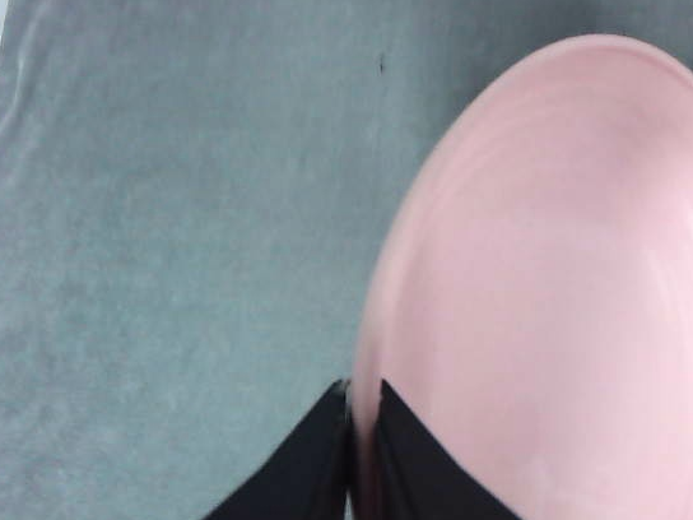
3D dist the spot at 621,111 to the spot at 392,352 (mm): 107
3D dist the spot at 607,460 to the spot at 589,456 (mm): 8
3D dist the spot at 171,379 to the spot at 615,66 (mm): 378
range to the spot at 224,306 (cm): 44.9
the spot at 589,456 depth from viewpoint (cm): 17.3
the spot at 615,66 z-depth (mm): 168
